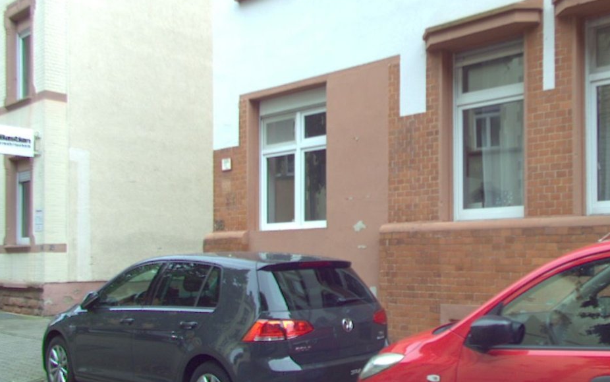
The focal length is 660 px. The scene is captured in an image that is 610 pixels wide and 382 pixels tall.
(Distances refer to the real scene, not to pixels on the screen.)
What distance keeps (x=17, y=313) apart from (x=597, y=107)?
13825 millimetres

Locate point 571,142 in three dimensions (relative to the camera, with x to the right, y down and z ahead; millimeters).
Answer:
(2688, -472, 6485)

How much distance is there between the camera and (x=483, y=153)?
28.1 feet

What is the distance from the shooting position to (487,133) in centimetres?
870

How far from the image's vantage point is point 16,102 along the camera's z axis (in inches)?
635

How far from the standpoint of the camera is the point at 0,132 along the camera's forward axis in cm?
1499

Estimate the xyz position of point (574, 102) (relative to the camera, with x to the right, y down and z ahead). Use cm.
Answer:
(270, -86, 648)

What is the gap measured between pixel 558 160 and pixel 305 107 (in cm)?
405

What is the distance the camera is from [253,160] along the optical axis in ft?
33.4

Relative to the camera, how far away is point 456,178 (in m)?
7.69

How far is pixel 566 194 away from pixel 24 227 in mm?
14202

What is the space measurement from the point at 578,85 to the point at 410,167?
2.17m

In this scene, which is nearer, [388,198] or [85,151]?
[388,198]

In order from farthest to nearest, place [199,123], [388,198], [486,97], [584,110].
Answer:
1. [199,123]
2. [388,198]
3. [486,97]
4. [584,110]

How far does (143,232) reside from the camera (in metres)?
16.8

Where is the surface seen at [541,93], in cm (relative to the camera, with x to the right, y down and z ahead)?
(246, -98, 673)

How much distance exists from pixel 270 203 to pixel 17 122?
874 cm

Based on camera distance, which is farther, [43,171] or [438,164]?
[43,171]

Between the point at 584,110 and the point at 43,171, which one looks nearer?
the point at 584,110

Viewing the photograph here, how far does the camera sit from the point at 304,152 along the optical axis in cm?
963

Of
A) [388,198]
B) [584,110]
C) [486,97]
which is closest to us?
[584,110]

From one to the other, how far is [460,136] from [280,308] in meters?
3.93

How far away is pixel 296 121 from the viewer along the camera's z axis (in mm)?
9708
